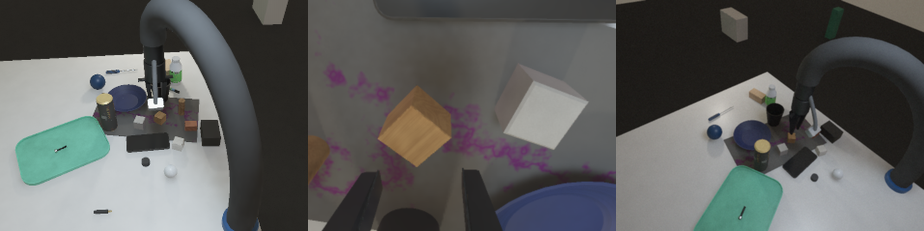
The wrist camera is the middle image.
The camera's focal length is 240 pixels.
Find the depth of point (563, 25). I'd estimate 14.4 cm.
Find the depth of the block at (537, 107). I'd estimate 13.1 cm.
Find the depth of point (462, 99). I'd estimate 16.2 cm.
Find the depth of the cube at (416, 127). I'd estimate 13.5 cm.
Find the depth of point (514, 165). I'd estimate 19.2 cm.
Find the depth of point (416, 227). I'd estimate 19.0 cm.
